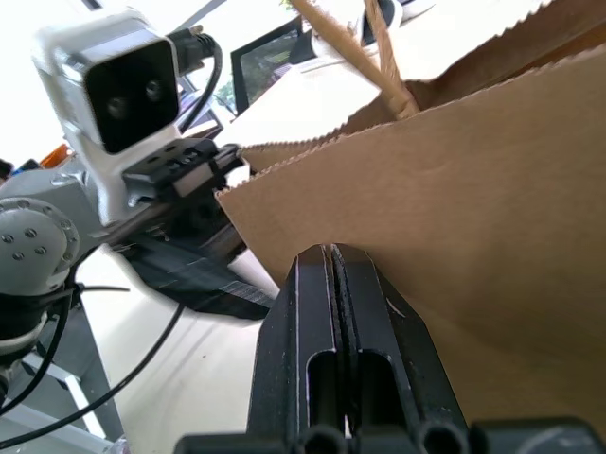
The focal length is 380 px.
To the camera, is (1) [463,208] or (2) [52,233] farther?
(2) [52,233]

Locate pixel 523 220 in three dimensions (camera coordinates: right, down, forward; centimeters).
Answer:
(4.2, -0.1, 7.0)

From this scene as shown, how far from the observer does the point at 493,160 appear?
67 mm

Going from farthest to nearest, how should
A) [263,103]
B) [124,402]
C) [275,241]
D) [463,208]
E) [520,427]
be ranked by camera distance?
[263,103] > [124,402] > [275,241] > [463,208] > [520,427]

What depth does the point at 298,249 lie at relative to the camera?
0.350 ft

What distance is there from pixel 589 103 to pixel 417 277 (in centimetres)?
4.8

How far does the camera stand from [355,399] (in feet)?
0.200

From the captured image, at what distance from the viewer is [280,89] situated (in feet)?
2.199

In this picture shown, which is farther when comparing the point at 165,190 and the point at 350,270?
the point at 165,190

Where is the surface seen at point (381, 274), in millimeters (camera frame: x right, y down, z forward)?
(18, 10, 80)

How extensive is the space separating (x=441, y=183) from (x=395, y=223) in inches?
0.59

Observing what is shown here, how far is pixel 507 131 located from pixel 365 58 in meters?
0.030

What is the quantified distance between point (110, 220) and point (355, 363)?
13.3 cm

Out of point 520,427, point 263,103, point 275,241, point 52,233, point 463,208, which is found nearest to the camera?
point 520,427

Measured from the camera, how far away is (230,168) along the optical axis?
0.530ft

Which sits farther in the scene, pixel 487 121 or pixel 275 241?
pixel 275 241

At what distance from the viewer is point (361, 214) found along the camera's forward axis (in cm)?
9.0

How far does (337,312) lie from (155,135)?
0.410 ft

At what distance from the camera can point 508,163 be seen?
67 millimetres

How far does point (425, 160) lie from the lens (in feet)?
0.243

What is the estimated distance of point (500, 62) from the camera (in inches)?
3.22

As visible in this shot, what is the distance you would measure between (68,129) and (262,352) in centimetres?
12.8

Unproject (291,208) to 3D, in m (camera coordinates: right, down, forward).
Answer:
(-0.002, -0.005, 0.100)
